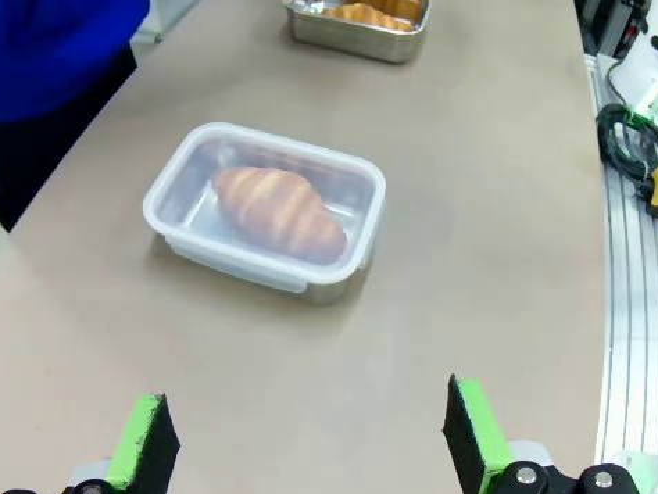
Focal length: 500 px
From where the camera stands, is the croissant at 278,210 or the surface at 115,439 closer? Answer: The surface at 115,439.
Please determine how far apart the surface at 504,319 and the croissant at 278,210 are. Answer in cm. Answer: 22.6 cm.
What depth does the camera see the surface at 299,279 at in cm? Answer: 39.1 cm.
How far from the camera would you say the surface at 170,46 is in cm? Answer: 63.1 cm.
Distance from the surface at 170,46 to the surface at 299,279 in cm? Answer: 43.0 cm.
how far past the surface at 504,319 is the surface at 379,108, depth-wise
Answer in cm. Answer: 14.2 cm.
How far off is the surface at 421,78 from whoever took this picture in cm? Answer: 61.9 cm.
